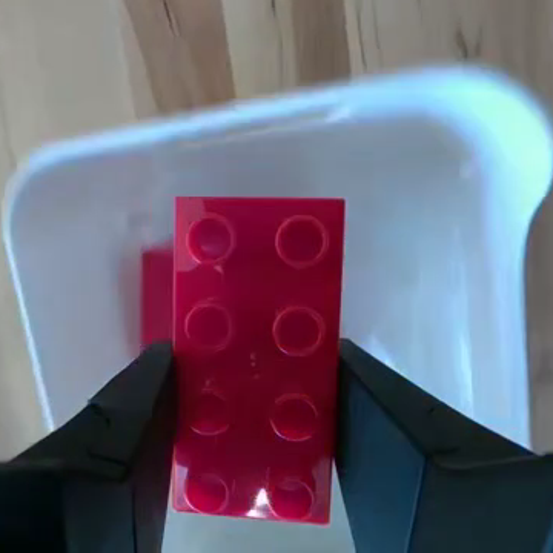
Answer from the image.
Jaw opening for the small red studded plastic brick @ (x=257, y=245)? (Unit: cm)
3.0 cm

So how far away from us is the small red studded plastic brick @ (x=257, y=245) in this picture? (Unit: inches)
3.5 in

